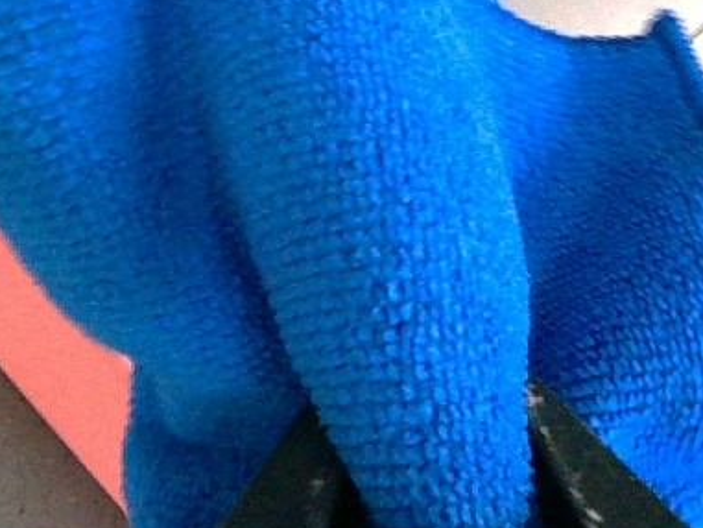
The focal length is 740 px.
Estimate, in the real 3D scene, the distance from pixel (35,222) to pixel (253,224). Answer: around 2.4 centimetres
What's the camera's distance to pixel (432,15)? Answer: around 8.2 centimetres
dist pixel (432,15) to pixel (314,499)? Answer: around 5.3 centimetres
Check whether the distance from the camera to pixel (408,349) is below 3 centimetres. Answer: no
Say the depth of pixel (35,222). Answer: around 7.9 centimetres
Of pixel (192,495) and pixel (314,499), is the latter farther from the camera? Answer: no
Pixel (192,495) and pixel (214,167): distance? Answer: around 4.2 centimetres
